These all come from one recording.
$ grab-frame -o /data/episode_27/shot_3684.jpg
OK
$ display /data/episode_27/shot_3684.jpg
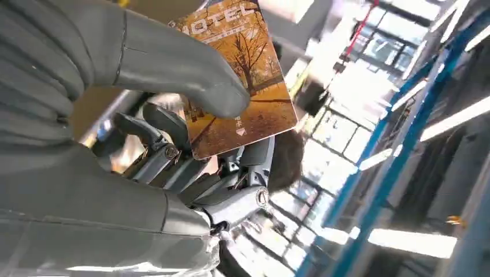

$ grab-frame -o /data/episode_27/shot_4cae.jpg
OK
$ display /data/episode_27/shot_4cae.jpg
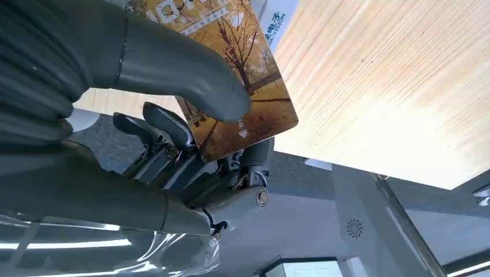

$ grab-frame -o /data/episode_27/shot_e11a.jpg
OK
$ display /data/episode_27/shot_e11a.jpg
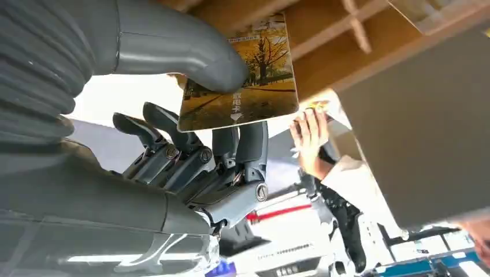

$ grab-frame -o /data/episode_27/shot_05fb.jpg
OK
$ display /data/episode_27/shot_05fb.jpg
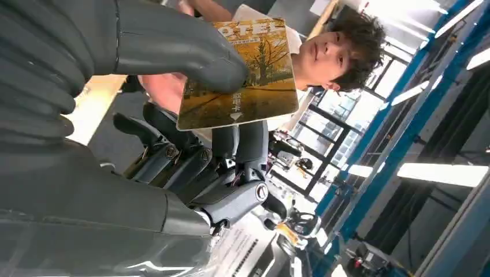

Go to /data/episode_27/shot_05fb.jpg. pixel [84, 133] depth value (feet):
1.9
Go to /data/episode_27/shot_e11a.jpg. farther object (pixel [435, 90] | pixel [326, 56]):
pixel [435, 90]
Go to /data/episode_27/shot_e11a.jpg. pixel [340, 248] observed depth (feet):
5.6
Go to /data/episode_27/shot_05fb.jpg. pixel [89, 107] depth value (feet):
1.8
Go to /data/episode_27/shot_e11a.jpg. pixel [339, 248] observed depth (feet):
5.6
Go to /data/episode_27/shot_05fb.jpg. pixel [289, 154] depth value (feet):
14.5
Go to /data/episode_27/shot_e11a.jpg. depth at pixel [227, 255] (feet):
4.0
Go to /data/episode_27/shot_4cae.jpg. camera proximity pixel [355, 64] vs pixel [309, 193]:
pixel [355, 64]
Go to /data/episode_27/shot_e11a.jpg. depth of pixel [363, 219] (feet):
6.1
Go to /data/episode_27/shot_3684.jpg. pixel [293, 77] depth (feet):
9.3
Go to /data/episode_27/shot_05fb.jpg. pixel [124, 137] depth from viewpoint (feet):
6.7
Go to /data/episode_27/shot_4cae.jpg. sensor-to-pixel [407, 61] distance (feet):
0.7
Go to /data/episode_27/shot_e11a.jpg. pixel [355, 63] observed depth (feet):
0.5
